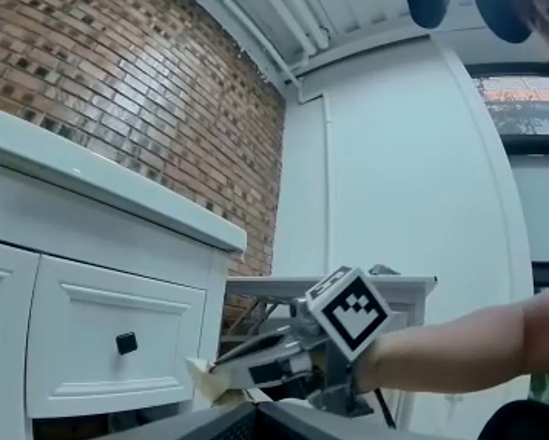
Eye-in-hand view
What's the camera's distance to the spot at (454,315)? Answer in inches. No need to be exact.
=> 32 inches.
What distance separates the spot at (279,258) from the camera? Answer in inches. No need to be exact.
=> 53 inches.
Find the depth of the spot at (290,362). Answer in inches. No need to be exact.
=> 8 inches.
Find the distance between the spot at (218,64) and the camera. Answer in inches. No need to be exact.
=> 51 inches.
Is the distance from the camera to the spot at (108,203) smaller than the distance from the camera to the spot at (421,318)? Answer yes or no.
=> Yes.
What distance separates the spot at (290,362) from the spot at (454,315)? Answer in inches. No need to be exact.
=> 40 inches.
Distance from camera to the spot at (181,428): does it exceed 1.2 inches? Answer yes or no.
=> Yes.
